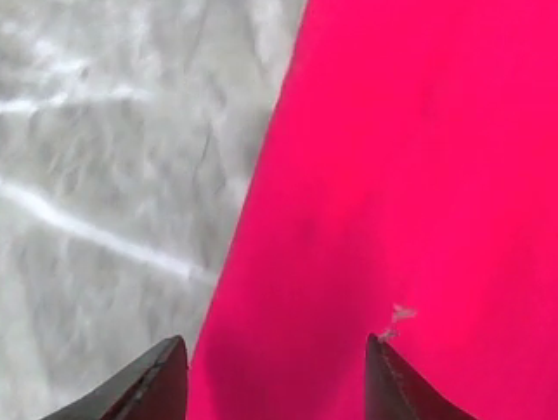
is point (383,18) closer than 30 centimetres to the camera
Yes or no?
Yes.
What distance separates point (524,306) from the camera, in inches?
Roughly 6.4 inches.
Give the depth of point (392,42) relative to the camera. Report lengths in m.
Roughly 0.152 metres.
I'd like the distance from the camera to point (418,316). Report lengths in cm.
About 16.5 centimetres.
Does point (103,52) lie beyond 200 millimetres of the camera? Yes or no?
No.
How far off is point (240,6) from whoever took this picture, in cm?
Roughly 15.6 centimetres from the viewpoint.
